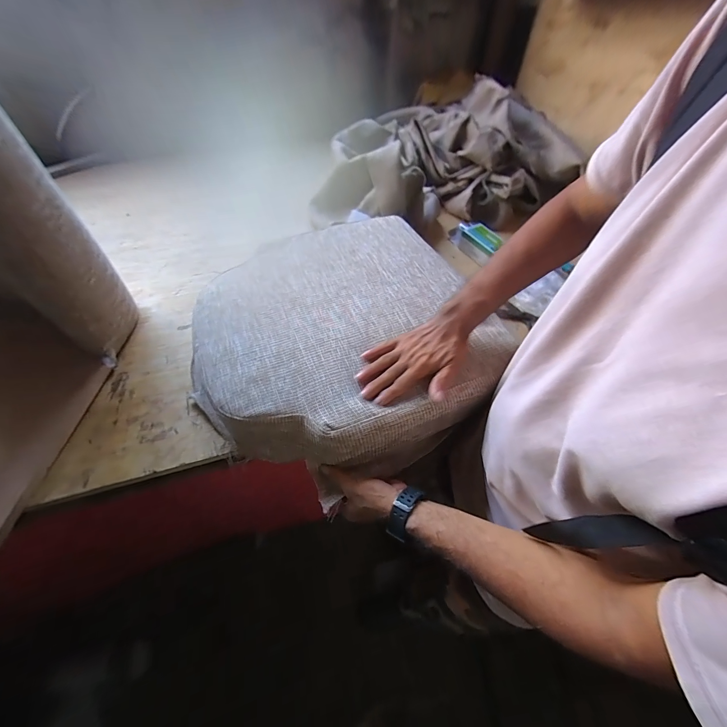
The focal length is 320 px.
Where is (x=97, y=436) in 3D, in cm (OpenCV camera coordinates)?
(-45.5, 12.5, 54.5)

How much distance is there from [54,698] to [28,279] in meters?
1.20

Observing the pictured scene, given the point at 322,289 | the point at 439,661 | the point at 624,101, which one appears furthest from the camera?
the point at 439,661

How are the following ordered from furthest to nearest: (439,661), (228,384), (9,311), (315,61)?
(315,61) > (439,661) > (9,311) > (228,384)

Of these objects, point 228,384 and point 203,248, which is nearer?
point 228,384

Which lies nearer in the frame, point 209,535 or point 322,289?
point 322,289

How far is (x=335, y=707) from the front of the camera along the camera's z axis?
2.967 ft

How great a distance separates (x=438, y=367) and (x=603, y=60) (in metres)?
1.07

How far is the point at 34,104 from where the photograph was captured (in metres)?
1.00

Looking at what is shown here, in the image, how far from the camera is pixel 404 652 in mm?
1021

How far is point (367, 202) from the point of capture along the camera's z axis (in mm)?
800

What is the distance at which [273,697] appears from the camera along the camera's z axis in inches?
36.19

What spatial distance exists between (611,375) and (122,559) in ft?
3.97

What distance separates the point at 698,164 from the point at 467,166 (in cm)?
83.0

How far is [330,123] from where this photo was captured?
1.45m

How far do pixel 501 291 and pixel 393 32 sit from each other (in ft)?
3.68

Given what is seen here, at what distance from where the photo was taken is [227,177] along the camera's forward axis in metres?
1.19

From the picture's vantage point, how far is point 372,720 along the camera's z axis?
0.91m

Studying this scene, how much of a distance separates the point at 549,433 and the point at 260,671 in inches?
47.59

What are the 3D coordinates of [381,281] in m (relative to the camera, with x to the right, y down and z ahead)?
(0.034, -0.155, 0.601)

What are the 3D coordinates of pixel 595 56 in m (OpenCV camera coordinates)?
(0.642, -0.851, 0.883)

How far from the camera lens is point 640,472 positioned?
0.20 metres

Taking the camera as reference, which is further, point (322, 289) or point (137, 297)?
point (137, 297)
